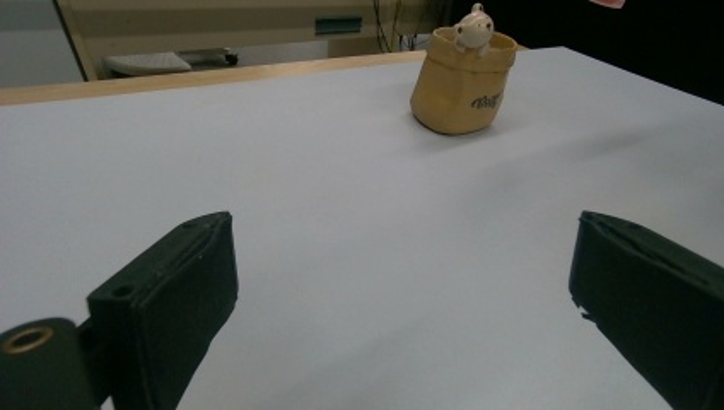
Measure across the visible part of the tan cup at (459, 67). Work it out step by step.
Real size ≈ 7.6 cm
Endpoints: (425, 57), (506, 83)
Size in pixels = √((506 - 425)² + (83 - 57)²) = 85 px
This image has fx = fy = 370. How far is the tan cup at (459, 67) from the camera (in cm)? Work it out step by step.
Distance = focal length × real size / size in pixels = 370 × 7.6 / 85 = 33.1 cm
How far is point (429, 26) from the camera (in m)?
1.666
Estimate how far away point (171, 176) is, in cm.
25.2
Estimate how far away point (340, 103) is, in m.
0.372
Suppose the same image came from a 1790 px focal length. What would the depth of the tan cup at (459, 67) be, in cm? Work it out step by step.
Distance = focal length × real size / size in pixels = 1790 × 7.6 / 85 = 160.0 cm
